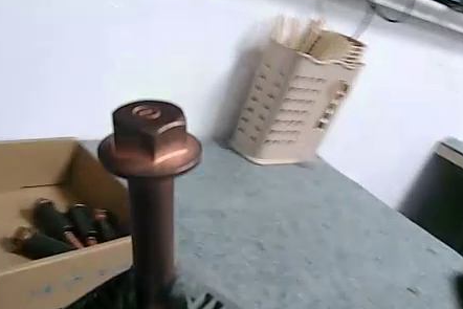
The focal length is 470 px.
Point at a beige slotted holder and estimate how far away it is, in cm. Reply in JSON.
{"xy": [294, 93], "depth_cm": 62.2}
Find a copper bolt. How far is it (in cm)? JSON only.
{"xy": [148, 229], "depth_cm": 11.0}
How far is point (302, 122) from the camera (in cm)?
66.4
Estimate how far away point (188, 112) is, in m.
0.647
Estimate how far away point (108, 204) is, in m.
0.425
